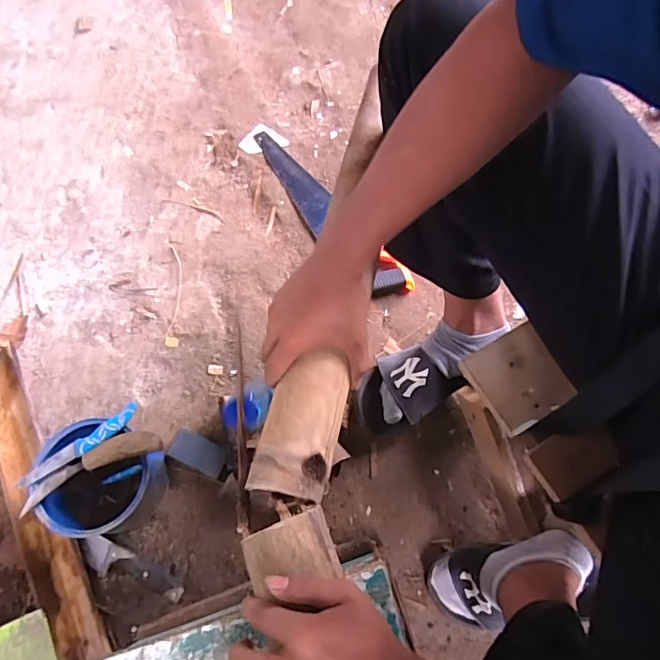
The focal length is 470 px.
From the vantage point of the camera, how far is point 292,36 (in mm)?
1097

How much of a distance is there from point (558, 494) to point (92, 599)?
2.209 feet

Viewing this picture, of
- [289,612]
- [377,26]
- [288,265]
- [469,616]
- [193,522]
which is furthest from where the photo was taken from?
[377,26]

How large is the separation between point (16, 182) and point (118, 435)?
656 millimetres

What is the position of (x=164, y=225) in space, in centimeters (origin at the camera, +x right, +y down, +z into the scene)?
(-32.3, -20.4, 92.1)

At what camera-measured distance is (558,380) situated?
544 millimetres

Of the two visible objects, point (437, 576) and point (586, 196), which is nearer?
point (586, 196)

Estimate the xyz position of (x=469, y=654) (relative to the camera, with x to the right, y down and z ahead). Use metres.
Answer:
(0.201, 0.467, 0.682)

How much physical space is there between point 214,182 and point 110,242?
0.235 meters

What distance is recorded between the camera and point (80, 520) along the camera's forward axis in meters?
0.728

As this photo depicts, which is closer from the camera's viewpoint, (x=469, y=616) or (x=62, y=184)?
(x=469, y=616)

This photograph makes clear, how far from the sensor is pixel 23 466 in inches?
29.81

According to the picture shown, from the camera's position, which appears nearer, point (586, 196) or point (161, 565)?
point (586, 196)

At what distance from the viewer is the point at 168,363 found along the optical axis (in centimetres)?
84.2

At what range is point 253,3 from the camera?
3.755 feet

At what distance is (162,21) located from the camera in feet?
3.645

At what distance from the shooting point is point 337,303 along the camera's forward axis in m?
0.437

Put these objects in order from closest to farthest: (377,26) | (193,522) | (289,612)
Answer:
(289,612) → (193,522) → (377,26)

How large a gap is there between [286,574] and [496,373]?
1.030 ft

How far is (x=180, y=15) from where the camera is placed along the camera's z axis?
1108 mm

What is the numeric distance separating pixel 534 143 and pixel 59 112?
103.3 centimetres

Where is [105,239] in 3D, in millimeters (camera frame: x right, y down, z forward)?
(-438, -177, 924)

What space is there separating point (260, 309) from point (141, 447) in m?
0.319
